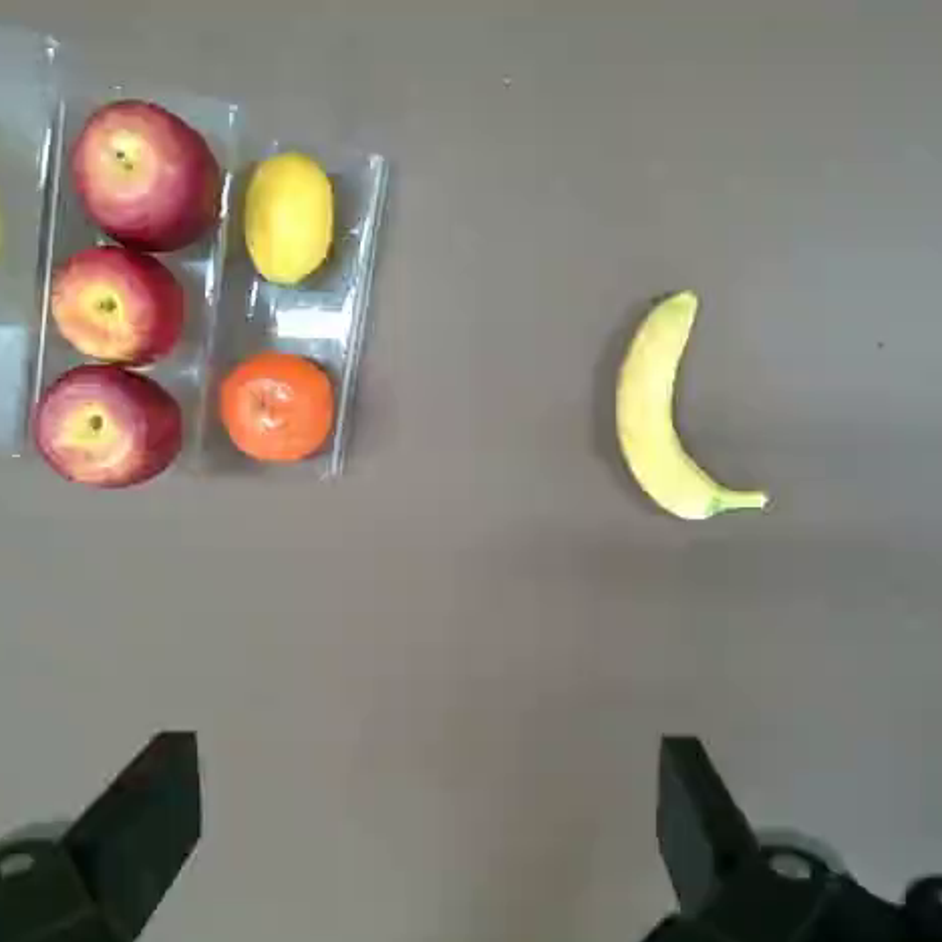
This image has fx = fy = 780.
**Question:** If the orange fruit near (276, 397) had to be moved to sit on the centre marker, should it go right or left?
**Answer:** right

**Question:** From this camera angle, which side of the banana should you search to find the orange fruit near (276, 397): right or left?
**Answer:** left

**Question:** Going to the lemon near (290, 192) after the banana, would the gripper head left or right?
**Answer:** left

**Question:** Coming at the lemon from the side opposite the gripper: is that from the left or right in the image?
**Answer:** left

